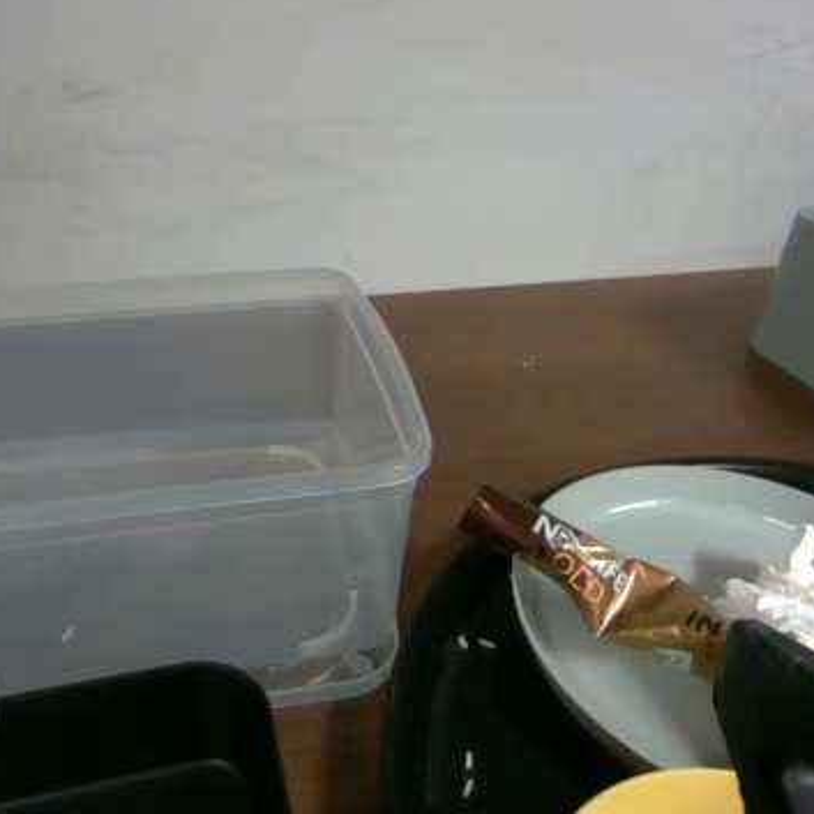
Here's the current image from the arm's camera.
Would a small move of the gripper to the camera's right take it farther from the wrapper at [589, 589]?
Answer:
no
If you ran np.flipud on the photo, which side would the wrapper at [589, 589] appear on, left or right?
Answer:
right
